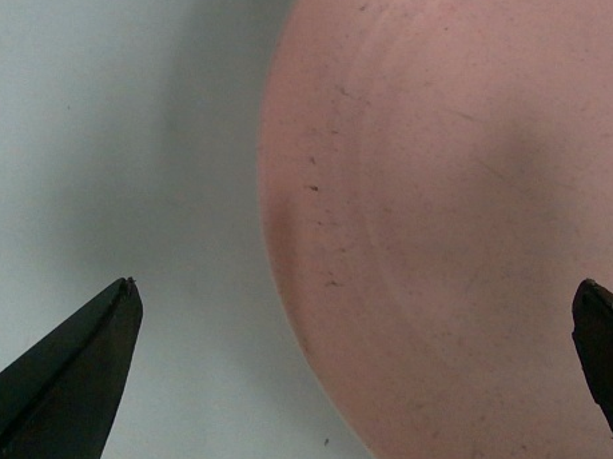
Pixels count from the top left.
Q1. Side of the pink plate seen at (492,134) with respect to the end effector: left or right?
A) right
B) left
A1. A) right

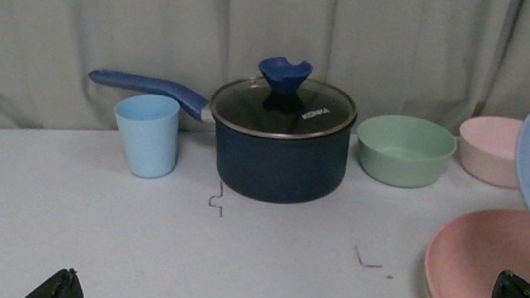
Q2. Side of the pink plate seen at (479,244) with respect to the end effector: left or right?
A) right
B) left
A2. A) right

